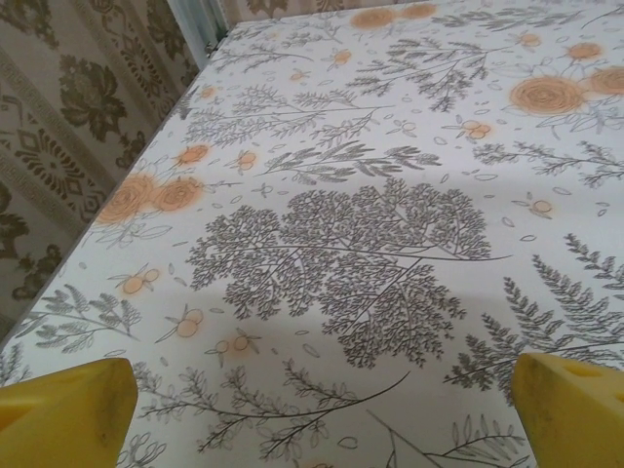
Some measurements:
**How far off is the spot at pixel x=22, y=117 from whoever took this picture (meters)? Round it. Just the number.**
0.27

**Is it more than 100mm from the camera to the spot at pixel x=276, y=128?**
Yep

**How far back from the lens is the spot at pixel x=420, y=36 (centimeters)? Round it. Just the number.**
31

